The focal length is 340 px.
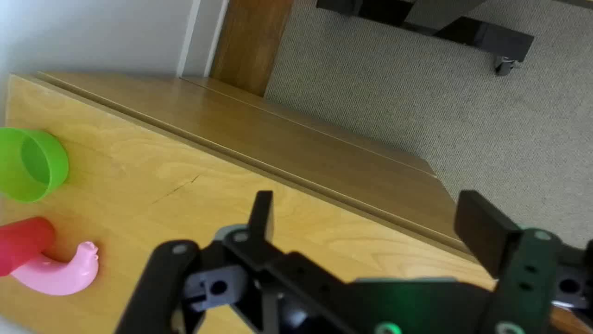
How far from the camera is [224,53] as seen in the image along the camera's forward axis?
1.238m

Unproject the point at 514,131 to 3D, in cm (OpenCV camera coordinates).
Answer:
(69.8, -11.9, 110.3)

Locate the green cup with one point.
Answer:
[46, 162]

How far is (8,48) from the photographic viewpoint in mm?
539

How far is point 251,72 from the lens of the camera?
1235 millimetres

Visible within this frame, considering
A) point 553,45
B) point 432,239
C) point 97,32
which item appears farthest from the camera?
point 553,45

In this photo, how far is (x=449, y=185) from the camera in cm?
118.8

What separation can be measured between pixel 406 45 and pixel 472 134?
36.8 cm

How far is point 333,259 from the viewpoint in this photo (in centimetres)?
50.3

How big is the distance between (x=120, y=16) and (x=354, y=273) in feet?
2.346

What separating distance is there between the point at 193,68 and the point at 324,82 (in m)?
0.442

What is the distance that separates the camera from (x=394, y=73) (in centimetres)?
113.7

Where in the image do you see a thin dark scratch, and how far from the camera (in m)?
[176,189], 0.530 m

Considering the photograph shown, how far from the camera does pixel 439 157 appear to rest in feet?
3.840

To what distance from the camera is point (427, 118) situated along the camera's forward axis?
3.765 ft

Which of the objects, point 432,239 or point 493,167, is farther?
point 493,167

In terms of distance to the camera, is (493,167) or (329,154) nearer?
(329,154)

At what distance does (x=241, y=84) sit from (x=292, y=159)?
734 mm

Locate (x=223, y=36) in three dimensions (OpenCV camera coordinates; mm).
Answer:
(-271, -475, 1225)
